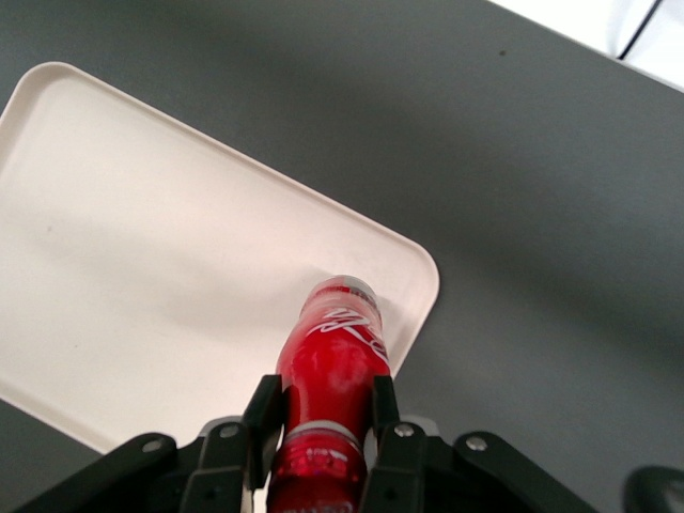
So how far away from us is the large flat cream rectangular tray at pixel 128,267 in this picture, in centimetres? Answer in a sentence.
Relative to the camera, the large flat cream rectangular tray at pixel 128,267 sits at a depth of 33.6 cm.
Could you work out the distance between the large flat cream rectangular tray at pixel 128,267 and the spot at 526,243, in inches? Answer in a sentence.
A string stretched from the large flat cream rectangular tray at pixel 128,267 to the spot at 526,243 would measure 12.8 in.
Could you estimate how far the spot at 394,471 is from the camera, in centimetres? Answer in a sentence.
Measured from the camera, the spot at 394,471 is 8.6 cm away.
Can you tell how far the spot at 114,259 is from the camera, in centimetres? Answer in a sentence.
The camera sees the spot at 114,259 at a depth of 33.6 cm.
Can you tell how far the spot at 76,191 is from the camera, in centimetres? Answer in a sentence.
Looking through the camera, the spot at 76,191 is about 33.7 cm away.
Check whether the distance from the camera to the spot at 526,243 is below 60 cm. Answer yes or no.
Yes
